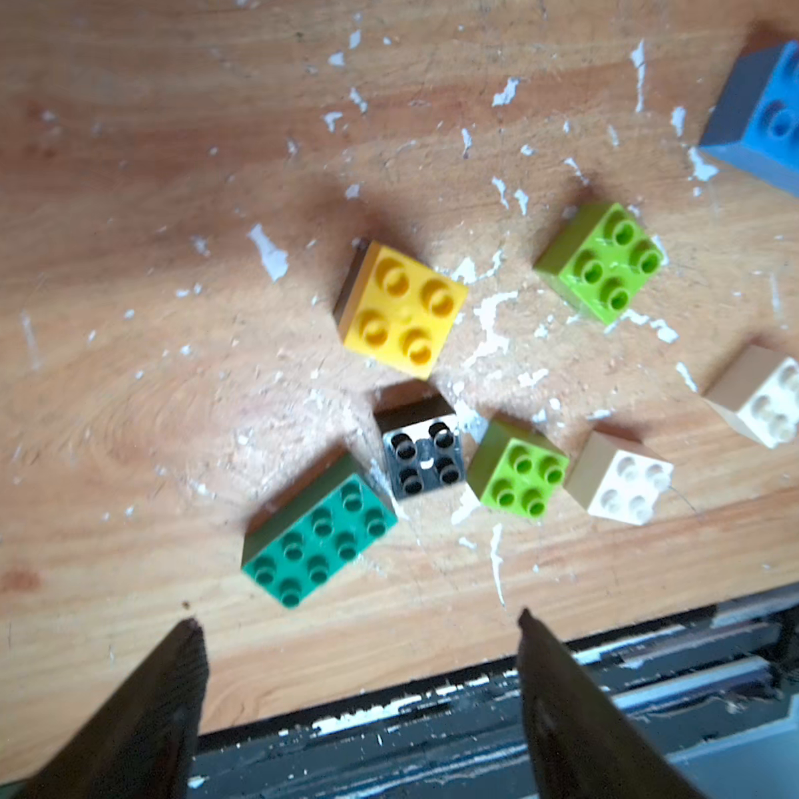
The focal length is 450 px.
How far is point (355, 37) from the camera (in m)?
0.15
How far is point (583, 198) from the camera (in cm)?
18.0
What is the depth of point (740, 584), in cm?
27.4
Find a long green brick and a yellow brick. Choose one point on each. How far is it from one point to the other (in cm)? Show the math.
Long green brick: at (335, 517), depth ~ 19.0 cm
Yellow brick: at (402, 306), depth ~ 14.3 cm
Offset across the image ~ 7.9 cm
Depth offset = 19.0 - 14.3 = 4.7 cm
Total distance = sqrt(offset across the image**2 + depth offset**2) = sqrt(7.9**2 + 4.7**2) = 9.2 cm
